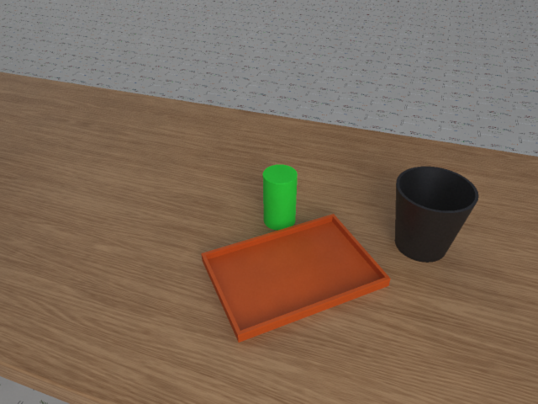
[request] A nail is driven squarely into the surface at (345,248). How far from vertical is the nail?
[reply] Roughly 0 degrees.
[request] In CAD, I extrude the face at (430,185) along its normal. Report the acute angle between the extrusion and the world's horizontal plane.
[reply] Roughly 9 degrees.
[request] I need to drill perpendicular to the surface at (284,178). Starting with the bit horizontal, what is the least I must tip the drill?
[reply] Roughly 90 degrees.
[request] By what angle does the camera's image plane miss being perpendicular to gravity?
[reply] Roughly 52 degrees.
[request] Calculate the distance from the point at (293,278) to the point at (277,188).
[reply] Roughly 4in.
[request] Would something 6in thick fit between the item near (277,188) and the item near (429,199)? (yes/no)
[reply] No.
